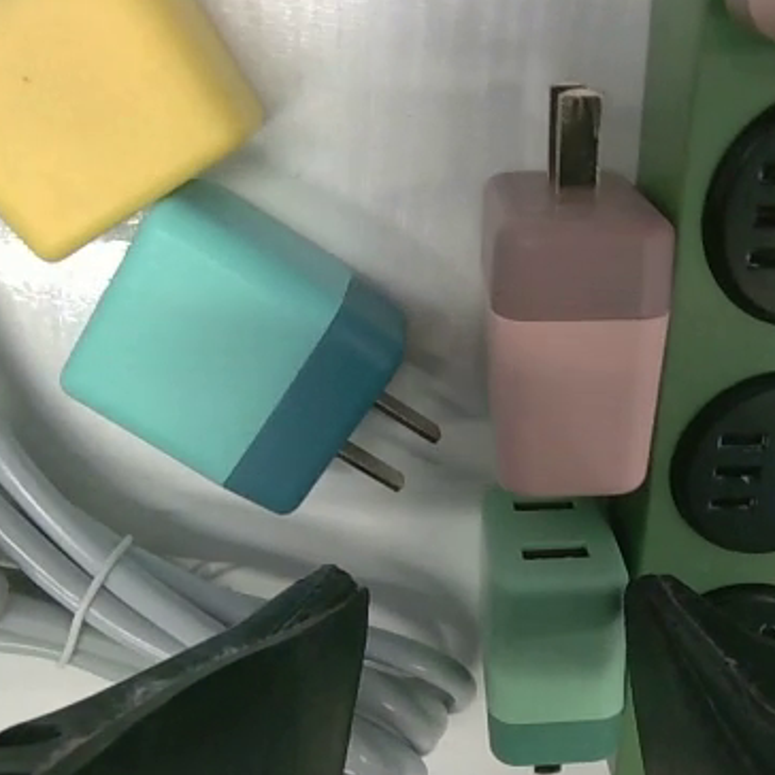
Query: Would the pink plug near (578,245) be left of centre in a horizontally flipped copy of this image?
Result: yes
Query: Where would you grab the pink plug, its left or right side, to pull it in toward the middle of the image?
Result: left
